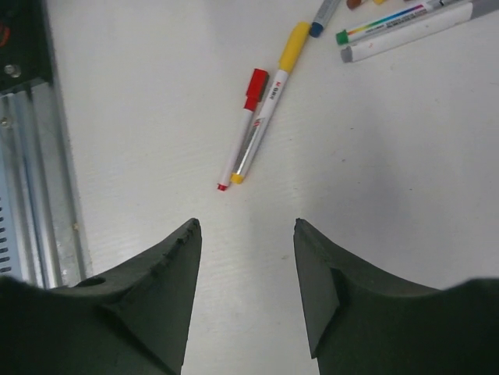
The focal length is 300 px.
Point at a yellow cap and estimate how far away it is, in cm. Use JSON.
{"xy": [297, 39], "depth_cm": 24.3}
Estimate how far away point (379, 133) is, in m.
0.24
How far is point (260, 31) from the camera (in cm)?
26.1
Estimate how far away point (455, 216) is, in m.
0.22
